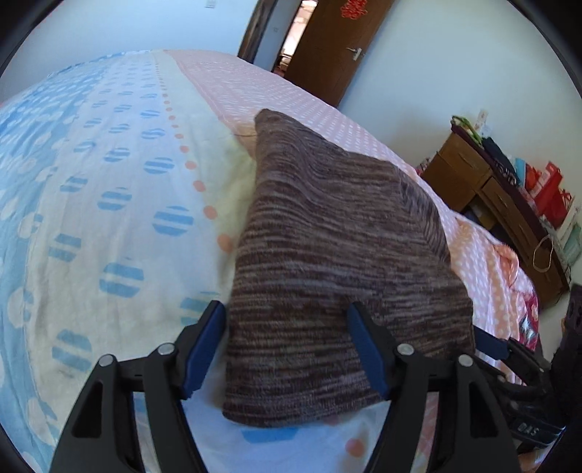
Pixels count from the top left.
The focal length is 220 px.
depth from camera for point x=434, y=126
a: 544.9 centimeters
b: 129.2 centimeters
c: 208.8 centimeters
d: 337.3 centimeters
b
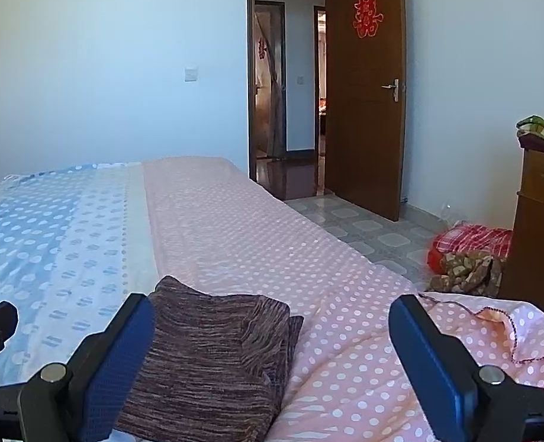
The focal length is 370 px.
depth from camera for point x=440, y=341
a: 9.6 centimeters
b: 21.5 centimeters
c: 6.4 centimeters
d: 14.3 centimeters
a
